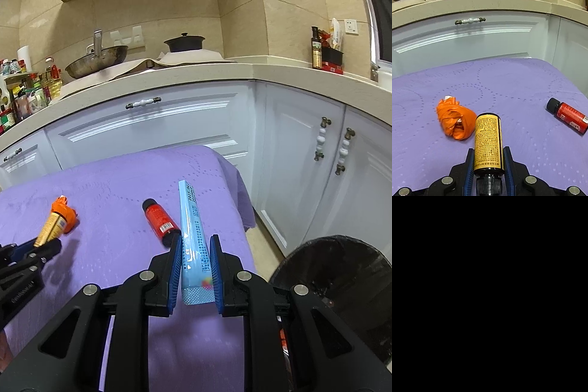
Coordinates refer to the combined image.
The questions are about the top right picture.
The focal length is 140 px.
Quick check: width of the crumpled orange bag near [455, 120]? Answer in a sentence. It measures about 55 mm.
